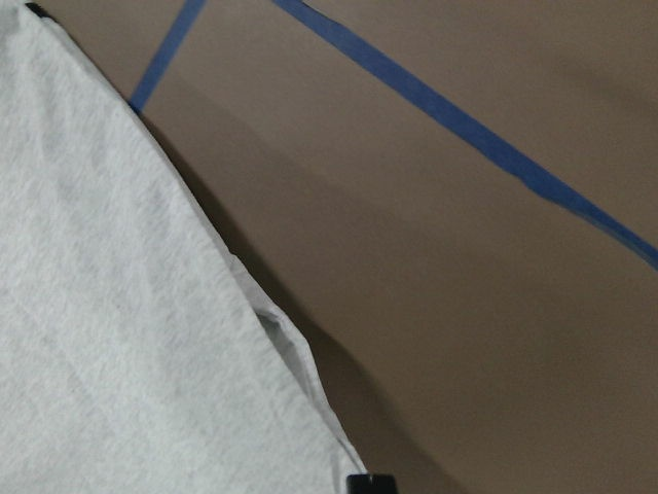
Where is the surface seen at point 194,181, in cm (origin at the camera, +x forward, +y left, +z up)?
(25.0, 7.1, 3.4)

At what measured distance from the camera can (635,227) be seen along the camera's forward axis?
195mm

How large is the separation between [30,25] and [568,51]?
28.3 centimetres

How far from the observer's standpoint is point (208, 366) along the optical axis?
0.23 m

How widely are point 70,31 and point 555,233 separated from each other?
0.896 feet

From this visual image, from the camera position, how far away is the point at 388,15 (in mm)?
214

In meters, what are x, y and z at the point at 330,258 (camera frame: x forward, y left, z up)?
(0.233, 0.000, -0.007)

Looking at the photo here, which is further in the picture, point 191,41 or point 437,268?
point 191,41

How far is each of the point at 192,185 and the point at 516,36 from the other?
6.65 inches

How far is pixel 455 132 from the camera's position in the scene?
0.690 feet

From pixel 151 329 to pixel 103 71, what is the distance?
0.14 meters

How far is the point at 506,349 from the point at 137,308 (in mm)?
186

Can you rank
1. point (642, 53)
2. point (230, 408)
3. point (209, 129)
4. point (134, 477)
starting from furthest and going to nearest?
point (134, 477) → point (209, 129) → point (230, 408) → point (642, 53)

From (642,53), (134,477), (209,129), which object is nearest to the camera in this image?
(642,53)

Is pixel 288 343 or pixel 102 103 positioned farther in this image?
pixel 102 103

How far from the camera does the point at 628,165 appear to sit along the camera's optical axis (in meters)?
0.19

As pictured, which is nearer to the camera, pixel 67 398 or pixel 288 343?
pixel 288 343

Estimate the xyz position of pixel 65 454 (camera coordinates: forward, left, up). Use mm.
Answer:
(286, 160, -126)

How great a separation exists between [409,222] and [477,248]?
3.2 cm

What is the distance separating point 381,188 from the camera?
222 millimetres

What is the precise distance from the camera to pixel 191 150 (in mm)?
249

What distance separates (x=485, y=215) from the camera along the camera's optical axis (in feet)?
0.69

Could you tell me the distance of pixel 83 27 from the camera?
26.1 centimetres
